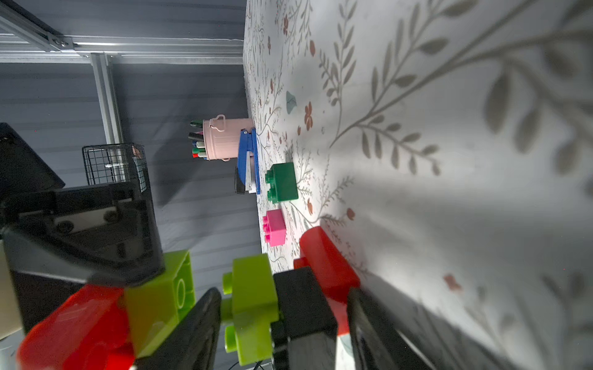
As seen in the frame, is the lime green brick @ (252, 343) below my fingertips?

yes

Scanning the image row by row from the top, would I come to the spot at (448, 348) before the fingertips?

no

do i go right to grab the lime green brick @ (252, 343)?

no

